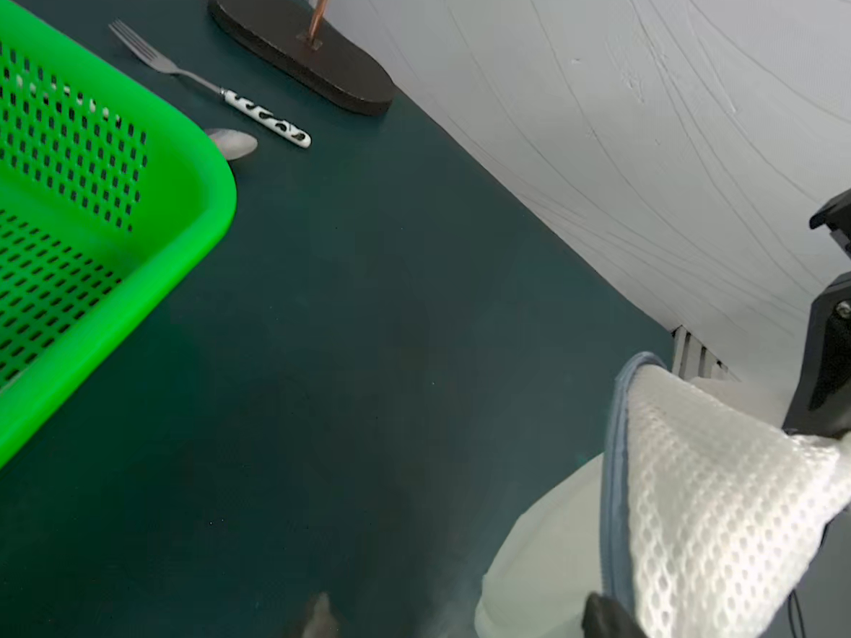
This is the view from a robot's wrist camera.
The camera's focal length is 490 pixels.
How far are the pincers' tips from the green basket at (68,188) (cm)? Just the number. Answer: 34.9
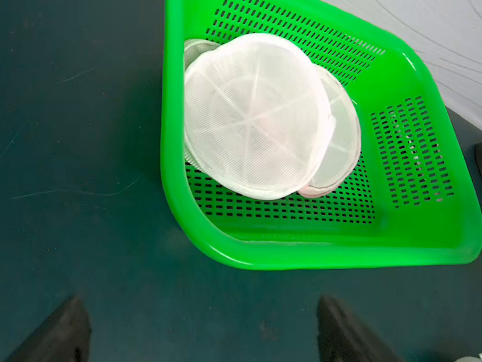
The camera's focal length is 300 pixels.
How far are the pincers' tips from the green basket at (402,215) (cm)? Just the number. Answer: 38.4
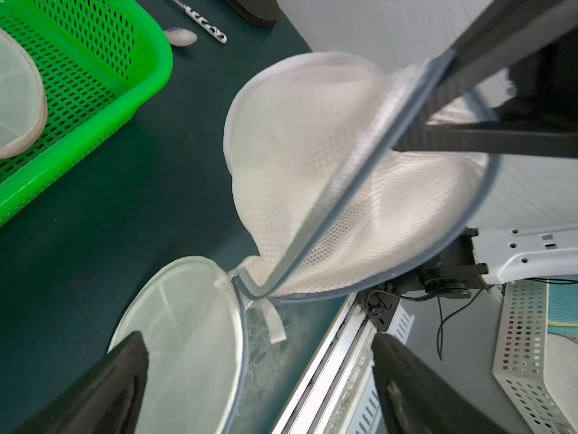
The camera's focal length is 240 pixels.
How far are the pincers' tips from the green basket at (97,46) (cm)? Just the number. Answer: 37.5
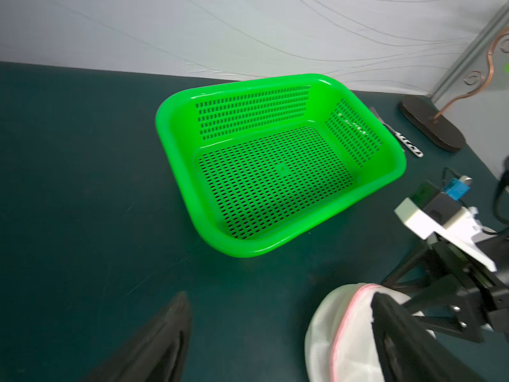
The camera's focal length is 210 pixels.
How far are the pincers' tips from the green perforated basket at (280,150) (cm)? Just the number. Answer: 36.0
